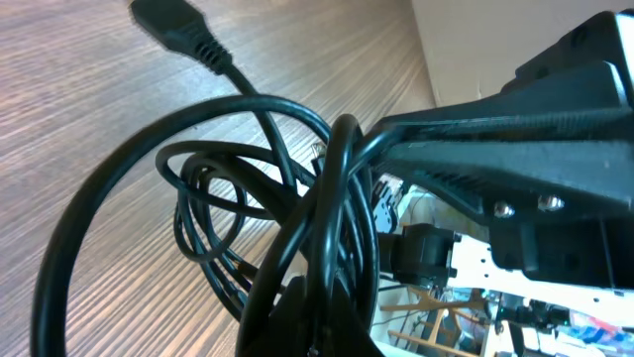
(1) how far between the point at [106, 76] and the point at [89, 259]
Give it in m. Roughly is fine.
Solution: Straight line: 0.15 m.
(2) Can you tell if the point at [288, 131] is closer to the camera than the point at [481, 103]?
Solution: nope
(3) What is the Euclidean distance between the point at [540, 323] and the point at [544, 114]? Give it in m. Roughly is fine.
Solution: Looks like 1.60 m.
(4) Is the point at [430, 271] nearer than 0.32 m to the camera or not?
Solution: nope
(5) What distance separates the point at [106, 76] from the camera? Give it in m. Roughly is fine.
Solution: I'd estimate 0.26 m.
